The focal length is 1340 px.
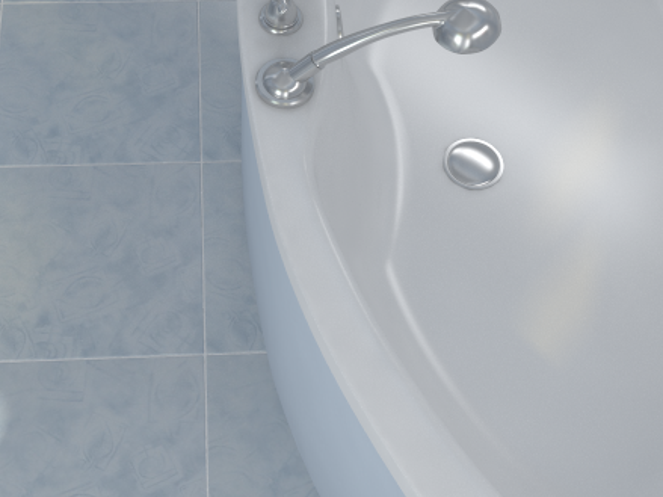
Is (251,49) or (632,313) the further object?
(632,313)

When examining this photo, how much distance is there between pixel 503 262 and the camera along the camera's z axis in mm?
2030

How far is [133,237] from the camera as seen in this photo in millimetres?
2037

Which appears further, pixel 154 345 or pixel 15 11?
pixel 15 11

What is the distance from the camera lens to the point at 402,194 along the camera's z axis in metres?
2.08

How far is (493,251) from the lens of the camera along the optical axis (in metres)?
2.04

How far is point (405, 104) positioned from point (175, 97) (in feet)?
1.23

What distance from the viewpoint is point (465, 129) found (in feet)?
7.05

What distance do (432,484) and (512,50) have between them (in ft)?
3.38

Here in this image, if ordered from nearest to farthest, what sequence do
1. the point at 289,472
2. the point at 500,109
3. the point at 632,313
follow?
1. the point at 289,472
2. the point at 632,313
3. the point at 500,109

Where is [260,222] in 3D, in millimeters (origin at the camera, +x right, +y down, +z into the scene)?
(-95, -35, 1787)

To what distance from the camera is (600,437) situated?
1901 millimetres

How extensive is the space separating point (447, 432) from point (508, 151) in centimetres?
79

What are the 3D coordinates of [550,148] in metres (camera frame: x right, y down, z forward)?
(0.35, -0.16, 2.14)

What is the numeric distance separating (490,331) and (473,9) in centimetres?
59

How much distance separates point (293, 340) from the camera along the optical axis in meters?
1.69

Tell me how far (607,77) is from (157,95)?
75 centimetres

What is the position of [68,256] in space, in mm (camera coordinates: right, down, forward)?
(-395, 11, 2015)

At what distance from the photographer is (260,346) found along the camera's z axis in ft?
6.43

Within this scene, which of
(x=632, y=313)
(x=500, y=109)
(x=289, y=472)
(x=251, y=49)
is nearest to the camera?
(x=251, y=49)

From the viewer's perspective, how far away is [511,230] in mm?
2059

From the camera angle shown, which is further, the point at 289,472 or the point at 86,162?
the point at 86,162

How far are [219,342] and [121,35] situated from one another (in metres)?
0.59
